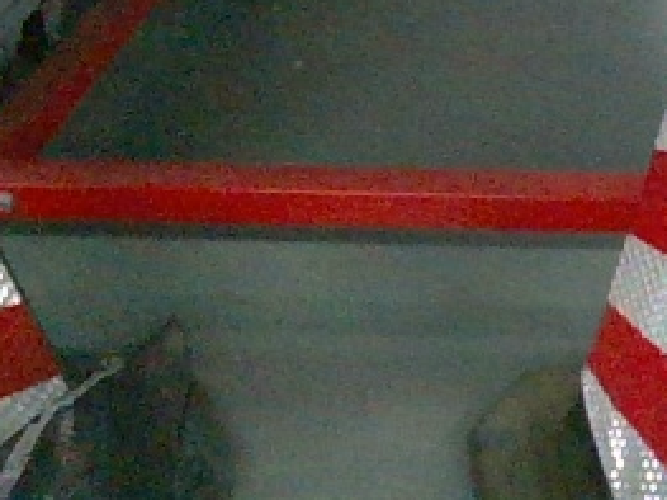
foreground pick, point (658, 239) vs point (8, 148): point (658, 239)
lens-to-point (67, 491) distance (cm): 8.4
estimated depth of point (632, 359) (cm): 63.9
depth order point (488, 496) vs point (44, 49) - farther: point (44, 49)
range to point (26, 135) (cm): 105.5
